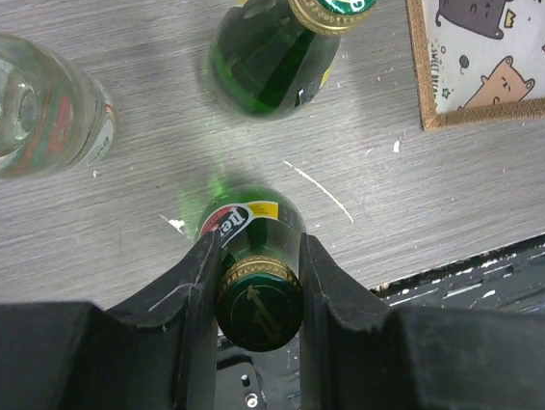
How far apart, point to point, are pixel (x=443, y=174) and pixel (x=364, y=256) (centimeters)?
They're about 9.9 cm apart.
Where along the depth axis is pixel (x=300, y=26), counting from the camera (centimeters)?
12.8 cm or so.
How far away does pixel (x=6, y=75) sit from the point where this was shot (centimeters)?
13.3 cm from the camera.
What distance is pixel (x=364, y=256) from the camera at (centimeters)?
32.7 cm.
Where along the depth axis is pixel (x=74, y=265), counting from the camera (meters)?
Approximately 0.281 m.
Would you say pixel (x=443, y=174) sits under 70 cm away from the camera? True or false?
True.
